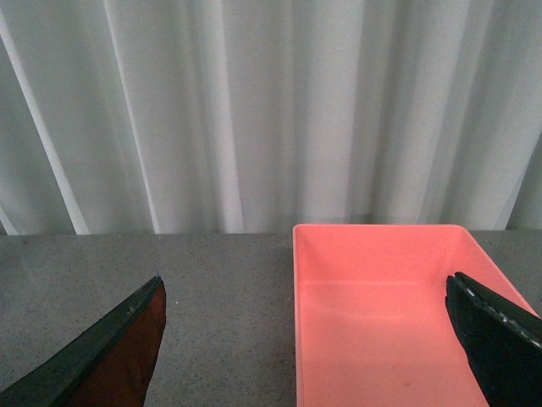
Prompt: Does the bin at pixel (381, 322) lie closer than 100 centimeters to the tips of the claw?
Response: yes

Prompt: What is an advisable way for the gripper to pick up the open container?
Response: Grip it firmly by one of its upper rims and lift it slowly while keeping it level.

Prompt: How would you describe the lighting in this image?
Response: Soft and fairly even

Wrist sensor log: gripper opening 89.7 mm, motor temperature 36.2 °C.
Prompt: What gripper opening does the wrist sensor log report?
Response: 89.7 mm

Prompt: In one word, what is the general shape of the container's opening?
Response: Rectangular

